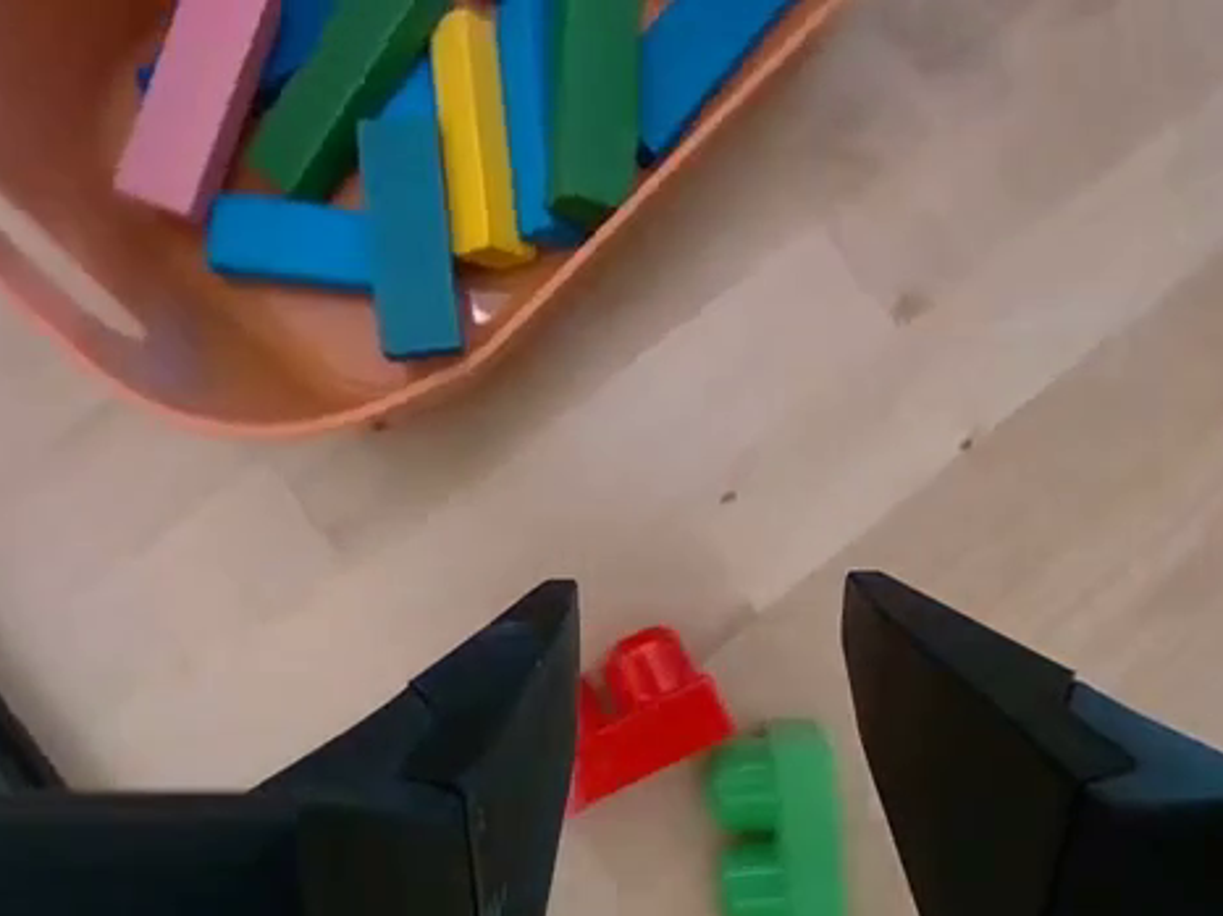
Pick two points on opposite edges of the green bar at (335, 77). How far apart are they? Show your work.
Actual size ≈ 2.4 cm
Opposite edges: (309, 62), (381, 105)
Size in pixels = √((381 − 309)² + (105 − 62)²) = 84 px
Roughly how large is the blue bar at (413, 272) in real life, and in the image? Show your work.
Actual size ≈ 7.2 cm
Opposite edges: (393, 119), (425, 356)
Size in pixels = √((425 − 393)² + (356 − 119)²) = 239 px
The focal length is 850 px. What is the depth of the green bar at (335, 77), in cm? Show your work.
Depth = focal length × actual size ÷ size in pixels = 850 × 2.4 ÷ 84 = 24.3 cm
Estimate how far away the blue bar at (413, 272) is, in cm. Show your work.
Depth = focal length × actual size ÷ size in pixels = 850 × 7.2 ÷ 239 = 25.6 cm
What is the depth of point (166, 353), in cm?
19.2
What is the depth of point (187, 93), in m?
0.247
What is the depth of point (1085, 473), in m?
0.291
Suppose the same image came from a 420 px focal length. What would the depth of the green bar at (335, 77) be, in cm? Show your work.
Depth = focal length × actual size ÷ size in pixels = 420 × 2.4 ÷ 84 = 12.0 cm
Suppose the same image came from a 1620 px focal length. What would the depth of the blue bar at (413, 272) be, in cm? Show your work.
Depth = focal length × actual size ÷ size in pixels = 1620 × 7.2 ÷ 239 = 48.8 cm
